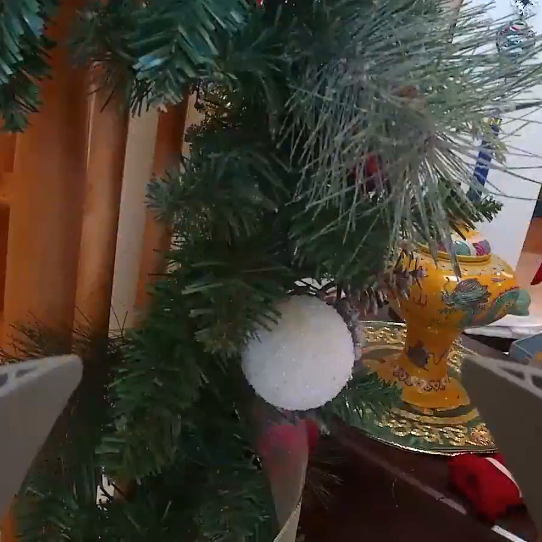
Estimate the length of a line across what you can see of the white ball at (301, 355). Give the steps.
Actual size ≈ 6.7 cm
Edge pixels: (265, 399), (338, 313)
Apparent size = √((338 - 265)² + (399 - 313)²) = 113 px
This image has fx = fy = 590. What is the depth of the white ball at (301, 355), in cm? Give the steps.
Depth = focal length × actual size / apparent size = 590 × 6.7 / 113 = 35.0 cm
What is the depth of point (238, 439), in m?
0.41
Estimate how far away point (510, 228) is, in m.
2.20
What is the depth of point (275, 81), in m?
0.25
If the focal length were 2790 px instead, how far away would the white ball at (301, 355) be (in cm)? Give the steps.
Depth = focal length × actual size / apparent size = 2790 × 6.7 / 113 = 165.4 cm
